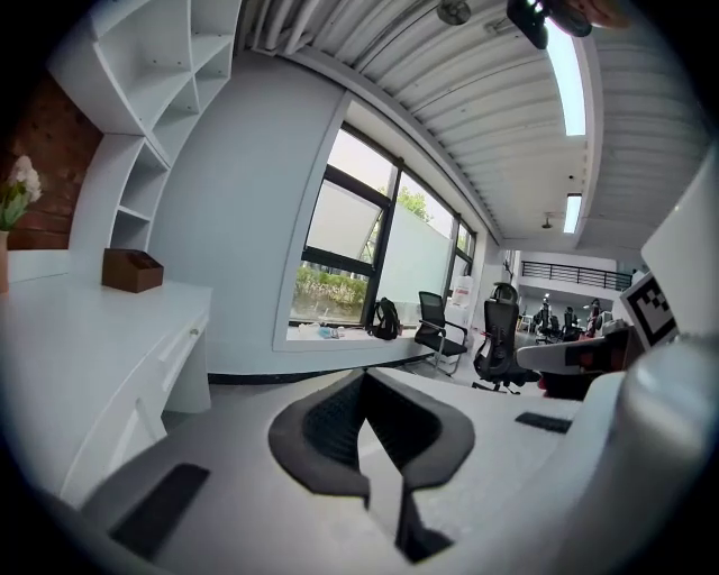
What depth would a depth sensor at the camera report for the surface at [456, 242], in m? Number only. 2.78
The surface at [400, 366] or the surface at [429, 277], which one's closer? surface at [400, 366]
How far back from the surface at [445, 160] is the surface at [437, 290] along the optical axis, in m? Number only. 0.92
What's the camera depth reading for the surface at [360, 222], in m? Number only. 1.79
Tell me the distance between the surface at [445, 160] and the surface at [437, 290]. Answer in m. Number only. 1.98
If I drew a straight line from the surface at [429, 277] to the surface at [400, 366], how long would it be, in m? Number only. 1.41
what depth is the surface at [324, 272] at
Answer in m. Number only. 1.60
